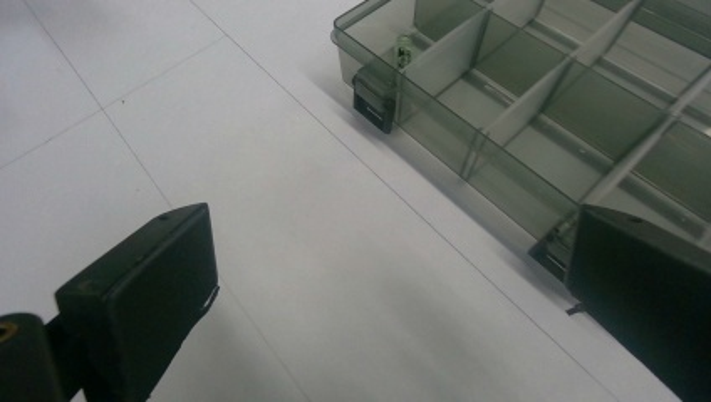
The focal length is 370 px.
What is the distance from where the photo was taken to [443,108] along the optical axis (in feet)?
0.52

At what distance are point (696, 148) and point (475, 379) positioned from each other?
5.60 inches

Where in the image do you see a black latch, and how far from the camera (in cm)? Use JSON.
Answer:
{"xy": [374, 99], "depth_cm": 18.3}

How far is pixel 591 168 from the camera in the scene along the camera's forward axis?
0.19 metres

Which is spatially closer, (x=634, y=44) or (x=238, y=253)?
(x=238, y=253)

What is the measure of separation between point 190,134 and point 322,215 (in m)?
0.10

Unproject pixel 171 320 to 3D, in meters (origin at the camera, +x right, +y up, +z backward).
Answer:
(-0.036, -0.024, -0.072)

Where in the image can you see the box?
(539, 109)

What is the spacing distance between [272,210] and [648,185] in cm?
19.0

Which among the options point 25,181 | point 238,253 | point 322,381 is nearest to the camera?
point 322,381

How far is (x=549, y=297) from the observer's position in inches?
6.35

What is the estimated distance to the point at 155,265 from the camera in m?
0.07

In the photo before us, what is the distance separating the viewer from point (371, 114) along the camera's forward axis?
197 mm

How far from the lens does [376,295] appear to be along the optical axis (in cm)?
16.6

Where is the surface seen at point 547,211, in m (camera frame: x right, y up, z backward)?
(0.079, -0.005, -0.148)

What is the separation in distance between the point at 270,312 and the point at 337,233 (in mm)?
48

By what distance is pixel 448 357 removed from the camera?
0.15 metres

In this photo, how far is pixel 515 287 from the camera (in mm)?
164

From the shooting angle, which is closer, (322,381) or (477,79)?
(322,381)
